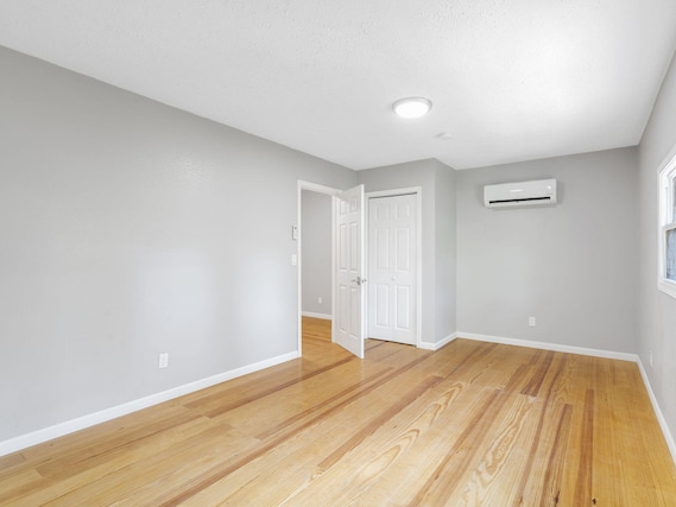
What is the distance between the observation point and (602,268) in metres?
3.97

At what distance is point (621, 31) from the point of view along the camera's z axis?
6.03 feet

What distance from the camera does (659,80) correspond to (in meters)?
2.32

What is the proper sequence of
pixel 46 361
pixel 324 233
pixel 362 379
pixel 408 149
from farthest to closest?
1. pixel 324 233
2. pixel 408 149
3. pixel 362 379
4. pixel 46 361

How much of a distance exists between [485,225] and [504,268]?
0.66m

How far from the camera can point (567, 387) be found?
10.1 feet

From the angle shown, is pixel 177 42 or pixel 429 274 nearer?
pixel 177 42

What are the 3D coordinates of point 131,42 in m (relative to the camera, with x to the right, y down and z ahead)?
(-1.21, -1.25, 2.10)

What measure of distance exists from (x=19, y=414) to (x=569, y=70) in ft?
13.6

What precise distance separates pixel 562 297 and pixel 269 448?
12.7ft

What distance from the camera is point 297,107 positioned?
293 cm

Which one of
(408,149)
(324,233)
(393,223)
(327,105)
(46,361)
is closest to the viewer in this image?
(46,361)

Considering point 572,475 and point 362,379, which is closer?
point 572,475

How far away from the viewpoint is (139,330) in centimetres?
277

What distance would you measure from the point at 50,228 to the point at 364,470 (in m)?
2.48

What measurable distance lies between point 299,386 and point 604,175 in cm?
417

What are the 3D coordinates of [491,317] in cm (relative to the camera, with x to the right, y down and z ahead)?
(214, 89, 474)

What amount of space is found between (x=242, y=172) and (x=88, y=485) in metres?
2.62

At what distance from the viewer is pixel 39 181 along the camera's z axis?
2.31 meters

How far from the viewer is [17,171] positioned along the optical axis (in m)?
2.23

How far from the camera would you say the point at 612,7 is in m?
1.67

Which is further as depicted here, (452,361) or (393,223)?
(393,223)

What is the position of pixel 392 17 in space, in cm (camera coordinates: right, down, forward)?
(29, -124, 180)
